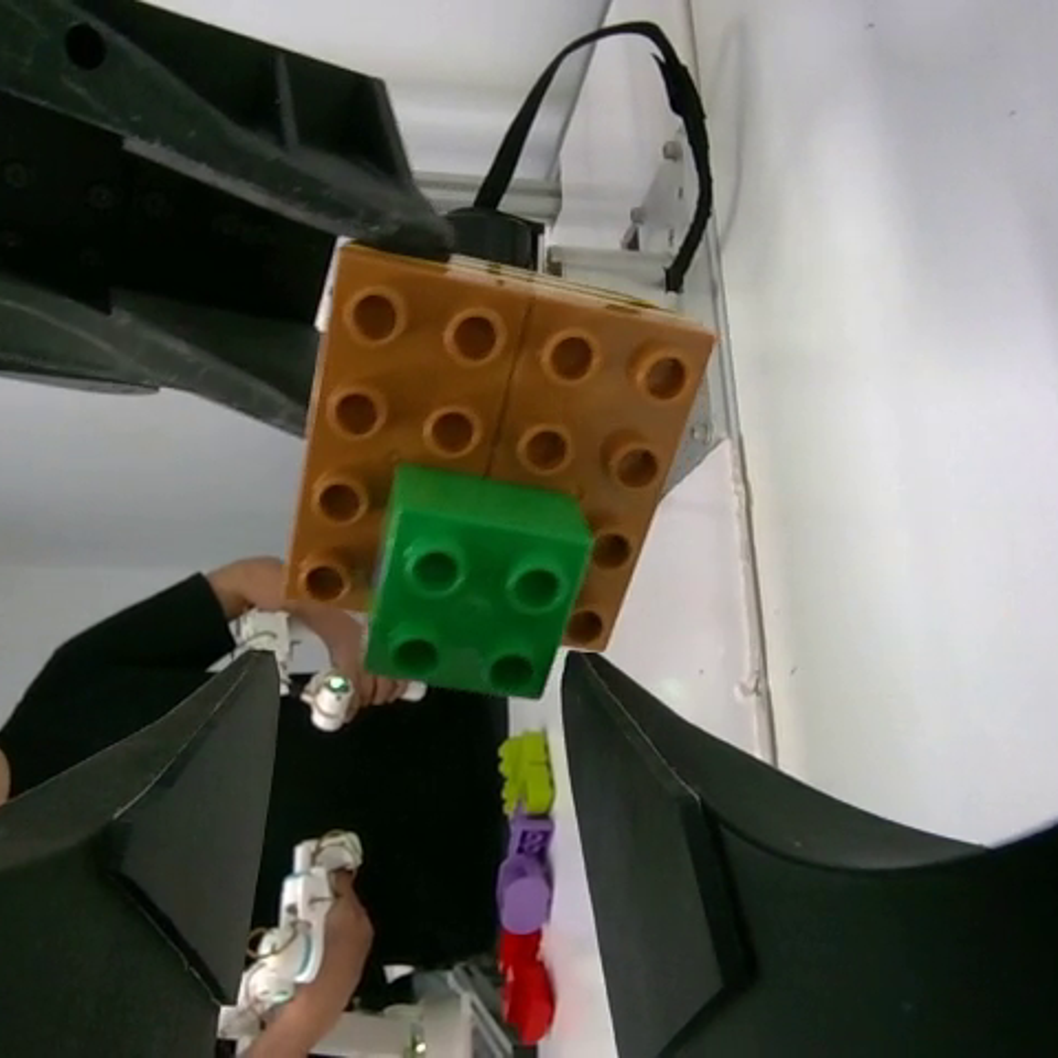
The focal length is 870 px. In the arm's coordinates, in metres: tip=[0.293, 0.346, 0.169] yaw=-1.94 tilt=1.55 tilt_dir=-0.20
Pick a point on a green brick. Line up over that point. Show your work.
Green brick: at (477, 574)
Going straight down, the gripper lands: right of the picture
Offset right in the picture ≈ 0.022 m (measured parallel to the ground, though from here the point appears left of the landing spot)
Offset up in the picture ≈ 0.006 m
Picture right, in the arm's axes = (cos(yaw), sin(yaw)) = (cos(-1.94), sin(-1.94)) = (-0.361, -0.933)
Picture up, in the arm's axes = (-sin(yaw), cos(yaw)) = (0.933, -0.361)
Move = offset right × picture right + offset up × picture up = 0.022 × (-0.361, -0.933) + 0.006 × (0.933, -0.361) = (-0.002, -0.023) m
New position = tip + move = (0.293, 0.346) + (-0.002, -0.023) = (0.291, 0.323) m
Length of the move = √((-0.002)² + (-0.023)²) = 0.023 m
Lined up to begin with (within 0.02 m)? 0.023 ≥ 0.02, so no
